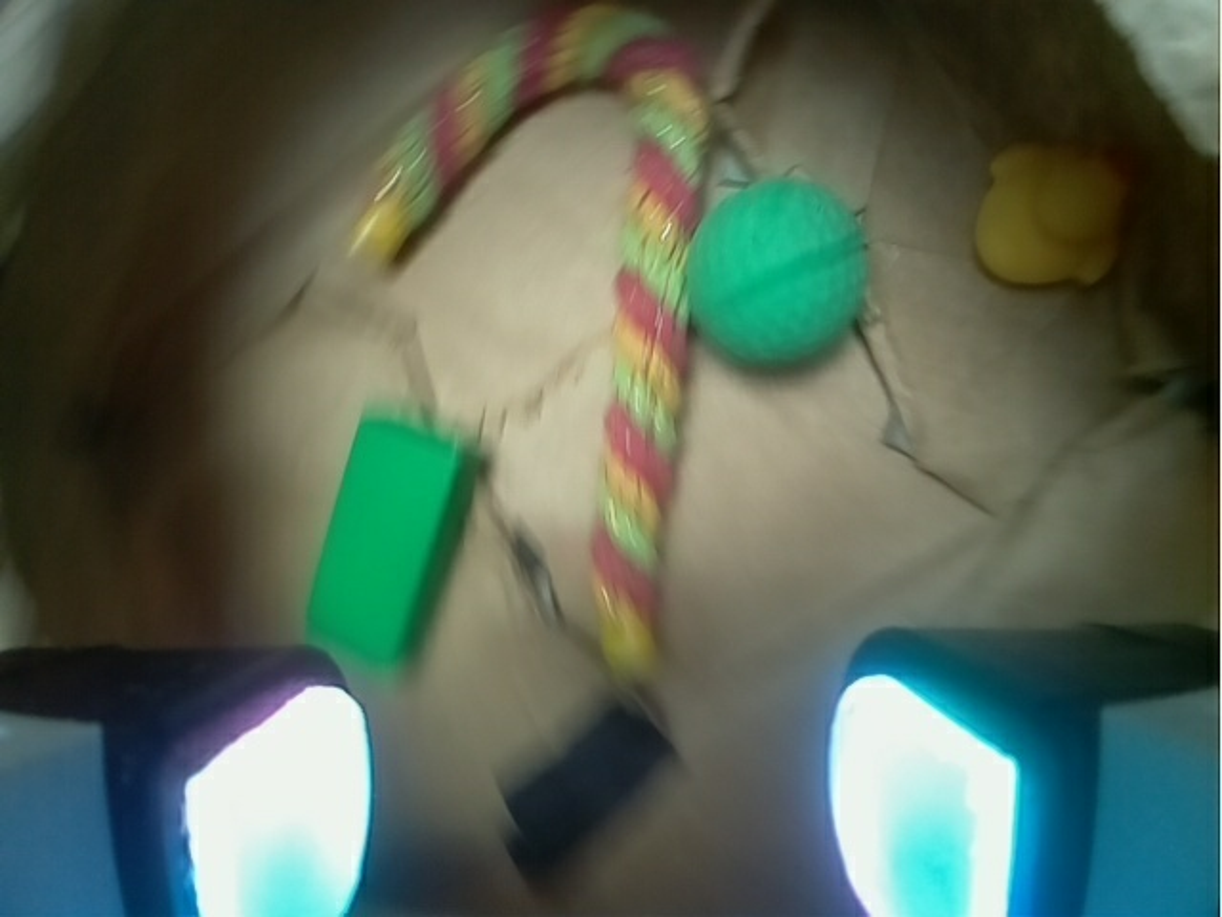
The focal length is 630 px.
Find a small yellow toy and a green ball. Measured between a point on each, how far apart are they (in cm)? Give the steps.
Small yellow toy: at (1047, 211), depth ~ 13.3 cm
Green ball: at (776, 274), depth ~ 12.6 cm
Difference in the image plane ~ 6.8 cm
Depth difference = 13.3 - 12.6 = 0.7 cm
Straight-line distance = sqrt(difference in the image plane**2 + depth difference**2) = sqrt(6.8**2 + 0.7**2) = 6.8 cm
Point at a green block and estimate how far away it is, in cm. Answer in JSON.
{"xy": [390, 541], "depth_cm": 16.5}
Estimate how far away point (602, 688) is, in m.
0.168
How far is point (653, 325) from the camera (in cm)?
15.4
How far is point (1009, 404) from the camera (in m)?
0.148
